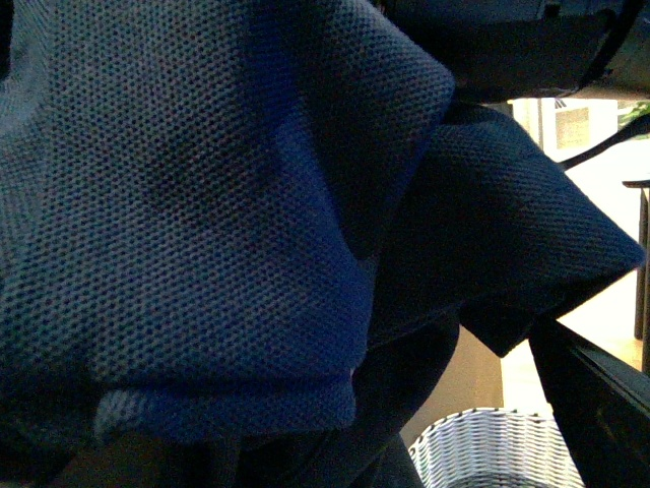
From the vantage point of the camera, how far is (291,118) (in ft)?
0.214

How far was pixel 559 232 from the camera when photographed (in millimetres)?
75

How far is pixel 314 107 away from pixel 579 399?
0.252 ft

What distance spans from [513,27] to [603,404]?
0.083 meters

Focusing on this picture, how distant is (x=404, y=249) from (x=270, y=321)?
3.7 cm

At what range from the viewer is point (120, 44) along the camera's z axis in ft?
0.209

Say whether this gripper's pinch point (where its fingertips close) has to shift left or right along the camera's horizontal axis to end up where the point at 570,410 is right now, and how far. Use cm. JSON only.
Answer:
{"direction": "right", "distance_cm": 4.1}

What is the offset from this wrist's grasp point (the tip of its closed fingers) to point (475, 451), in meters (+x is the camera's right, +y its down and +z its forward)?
(0.231, 0.303, 0.540)

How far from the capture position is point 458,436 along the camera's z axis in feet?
2.095

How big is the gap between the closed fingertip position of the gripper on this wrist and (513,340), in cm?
3.8

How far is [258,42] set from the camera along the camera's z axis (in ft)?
0.201

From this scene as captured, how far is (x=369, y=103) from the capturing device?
0.064 m

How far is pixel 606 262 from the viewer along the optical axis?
0.242ft

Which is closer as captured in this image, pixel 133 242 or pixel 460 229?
pixel 133 242

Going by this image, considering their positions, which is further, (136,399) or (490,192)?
(490,192)

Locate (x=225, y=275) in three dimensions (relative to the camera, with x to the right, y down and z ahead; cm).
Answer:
(-1.5, 0.4, 6.2)

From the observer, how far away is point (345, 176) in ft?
0.226

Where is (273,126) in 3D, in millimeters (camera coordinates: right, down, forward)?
(-8, -19, 64)

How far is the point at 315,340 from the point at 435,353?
70mm

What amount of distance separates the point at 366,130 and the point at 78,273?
0.162ft

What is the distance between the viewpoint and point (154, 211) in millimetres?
62

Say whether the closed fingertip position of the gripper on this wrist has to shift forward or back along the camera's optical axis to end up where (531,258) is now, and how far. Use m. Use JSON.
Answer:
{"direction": "back", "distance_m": 0.025}

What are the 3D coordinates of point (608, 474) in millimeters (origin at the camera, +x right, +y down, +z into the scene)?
(52, 41, 74)
